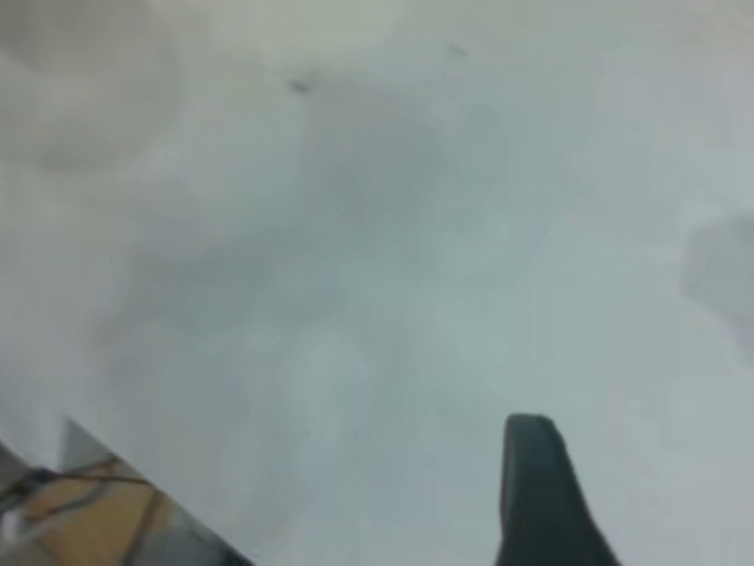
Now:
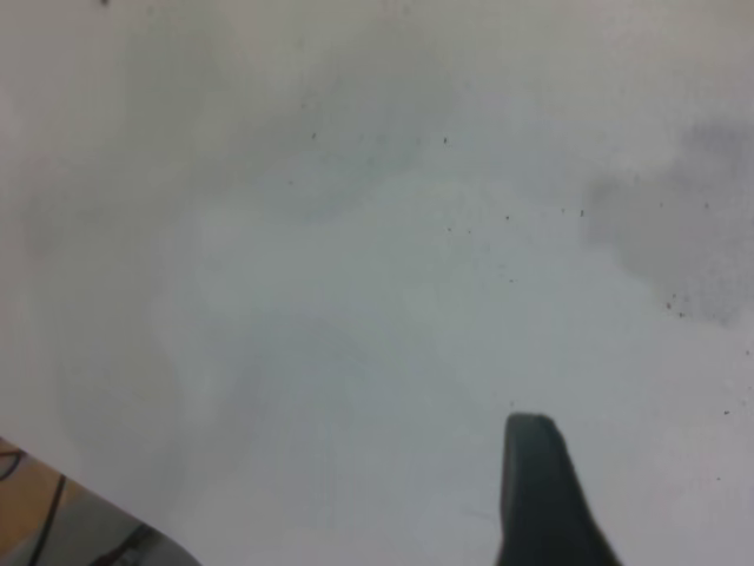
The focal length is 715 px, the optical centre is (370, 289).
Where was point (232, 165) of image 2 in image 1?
[382, 235]
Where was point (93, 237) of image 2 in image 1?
[243, 289]
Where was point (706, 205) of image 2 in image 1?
out of view
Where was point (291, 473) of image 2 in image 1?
[403, 533]
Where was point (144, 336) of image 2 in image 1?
[277, 384]
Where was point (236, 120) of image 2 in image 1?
[391, 195]
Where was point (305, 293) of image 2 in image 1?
[438, 359]
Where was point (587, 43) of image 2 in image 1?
[747, 150]
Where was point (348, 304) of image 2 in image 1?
[479, 375]
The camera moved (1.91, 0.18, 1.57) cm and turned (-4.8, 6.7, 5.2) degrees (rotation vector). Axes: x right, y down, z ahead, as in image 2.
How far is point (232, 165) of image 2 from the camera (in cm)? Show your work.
Match in image 1: (382, 235)
Lens distortion: small
Corrected for the turn = (382, 235) rotated by (4.8, -6.7, -5.2) degrees = (290, 177)
Disparity in x = 290 − 232 = 58 px
Pixels from centre = 290 − 370 = -80 px
Depth = (focal length × move right − pixels from centre × move ahead) ÷ disparity = (715 × 1.91 − (-80) × 1.57) ÷ 58 = (1365.65 − (-125.6)) ÷ 58 = 1491.25 ÷ 58 = 25.7 cm
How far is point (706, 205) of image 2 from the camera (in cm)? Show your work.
Match in image 1: out of view, so can't triangulate
Depth by eye ≈ 20.3 cm
